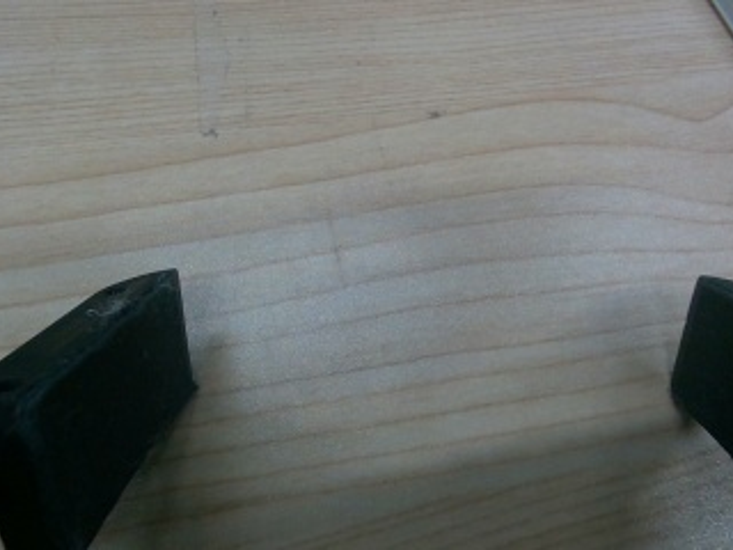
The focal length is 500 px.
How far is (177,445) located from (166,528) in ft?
0.045

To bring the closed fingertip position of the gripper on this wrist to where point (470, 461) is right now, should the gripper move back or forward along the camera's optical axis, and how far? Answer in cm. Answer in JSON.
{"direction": "back", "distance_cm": 2.4}

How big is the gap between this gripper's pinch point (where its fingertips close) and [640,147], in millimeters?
65

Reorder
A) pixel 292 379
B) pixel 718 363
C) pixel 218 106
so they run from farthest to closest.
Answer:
pixel 218 106, pixel 292 379, pixel 718 363

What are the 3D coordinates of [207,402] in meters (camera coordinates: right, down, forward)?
(-0.030, 0.024, 0.096)

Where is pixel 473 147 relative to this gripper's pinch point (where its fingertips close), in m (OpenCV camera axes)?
(0.012, -0.038, 0.006)

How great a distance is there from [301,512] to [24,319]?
0.227 feet

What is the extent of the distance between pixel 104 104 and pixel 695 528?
0.157 m

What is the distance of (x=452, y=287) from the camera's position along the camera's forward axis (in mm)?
104

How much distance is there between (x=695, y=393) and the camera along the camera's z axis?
0.262ft

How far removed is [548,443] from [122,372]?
7.2 centimetres

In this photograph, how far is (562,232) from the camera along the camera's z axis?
0.108 metres

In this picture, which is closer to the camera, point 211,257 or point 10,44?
point 211,257

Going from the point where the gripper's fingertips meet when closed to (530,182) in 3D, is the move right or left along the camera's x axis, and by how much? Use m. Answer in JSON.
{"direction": "right", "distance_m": 0.024}

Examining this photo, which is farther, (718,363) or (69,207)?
(69,207)

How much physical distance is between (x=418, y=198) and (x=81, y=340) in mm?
74

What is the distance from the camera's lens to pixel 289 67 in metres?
0.131

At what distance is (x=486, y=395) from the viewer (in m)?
0.094

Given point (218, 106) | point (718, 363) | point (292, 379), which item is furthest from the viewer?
point (218, 106)

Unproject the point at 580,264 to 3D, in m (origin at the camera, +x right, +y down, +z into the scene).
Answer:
(0.046, -0.002, 0.105)

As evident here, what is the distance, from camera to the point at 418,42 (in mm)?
134

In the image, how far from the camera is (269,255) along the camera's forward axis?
10.8cm

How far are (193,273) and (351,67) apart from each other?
2.66 inches

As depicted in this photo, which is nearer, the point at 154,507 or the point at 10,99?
the point at 154,507

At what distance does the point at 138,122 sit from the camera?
12.5 centimetres

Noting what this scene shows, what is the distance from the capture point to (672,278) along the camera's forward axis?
4.05 inches

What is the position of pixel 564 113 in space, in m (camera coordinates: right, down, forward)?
(0.050, -0.040, 0.122)
